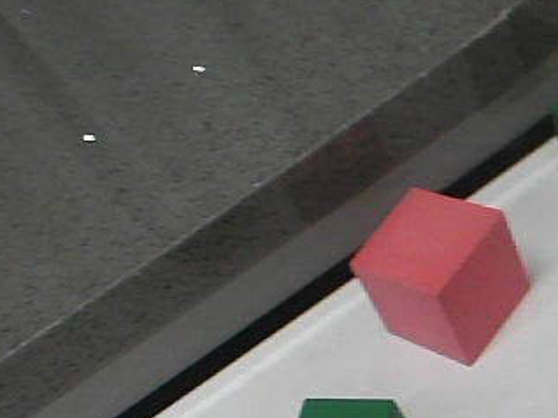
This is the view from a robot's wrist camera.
To fit around the pink cube @ (441, 271), the fingers should spread 83 mm.
